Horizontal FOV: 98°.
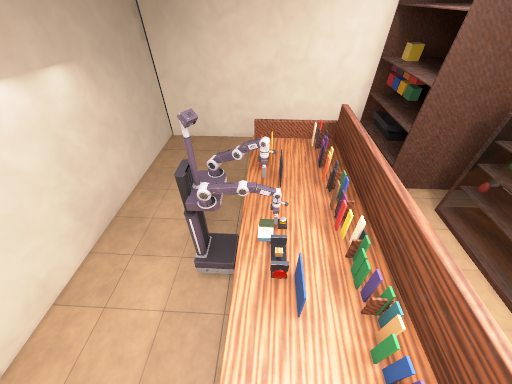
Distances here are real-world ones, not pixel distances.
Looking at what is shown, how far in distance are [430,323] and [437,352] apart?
0.437 ft

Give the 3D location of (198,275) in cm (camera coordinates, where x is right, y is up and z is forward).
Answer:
(-63.9, -92.8, 246.8)

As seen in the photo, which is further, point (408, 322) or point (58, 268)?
point (58, 268)

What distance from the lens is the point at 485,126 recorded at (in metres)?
2.759

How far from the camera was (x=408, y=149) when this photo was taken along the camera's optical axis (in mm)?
3025

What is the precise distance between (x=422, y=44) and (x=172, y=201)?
437.3 centimetres

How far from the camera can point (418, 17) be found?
3.304 m

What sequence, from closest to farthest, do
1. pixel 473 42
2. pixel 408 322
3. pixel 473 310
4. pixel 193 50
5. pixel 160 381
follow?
pixel 473 310 < pixel 408 322 < pixel 160 381 < pixel 473 42 < pixel 193 50

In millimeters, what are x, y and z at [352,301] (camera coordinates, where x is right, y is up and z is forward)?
(645, -732, 1483)

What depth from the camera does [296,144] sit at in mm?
3022

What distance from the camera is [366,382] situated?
1.175m

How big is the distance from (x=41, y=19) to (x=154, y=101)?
2084 millimetres

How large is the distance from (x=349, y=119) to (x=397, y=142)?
1.779m

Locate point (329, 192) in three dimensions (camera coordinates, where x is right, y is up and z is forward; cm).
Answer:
(76.0, -0.5, 229.4)

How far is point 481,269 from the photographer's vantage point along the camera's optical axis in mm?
2478

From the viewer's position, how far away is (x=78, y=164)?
98.40 inches

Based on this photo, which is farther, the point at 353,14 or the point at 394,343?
the point at 353,14

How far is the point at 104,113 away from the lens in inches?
113.04

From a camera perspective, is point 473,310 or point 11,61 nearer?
point 473,310

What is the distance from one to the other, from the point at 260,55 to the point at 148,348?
168.60 inches

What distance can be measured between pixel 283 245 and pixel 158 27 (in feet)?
13.263

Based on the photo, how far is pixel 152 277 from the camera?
8.044 feet

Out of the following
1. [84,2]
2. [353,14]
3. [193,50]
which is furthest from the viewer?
[193,50]
